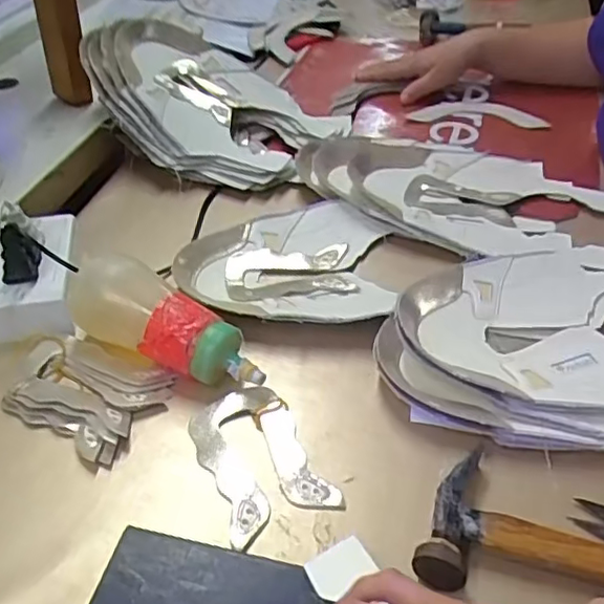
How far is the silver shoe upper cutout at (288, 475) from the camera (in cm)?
42.6
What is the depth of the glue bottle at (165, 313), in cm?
48.1
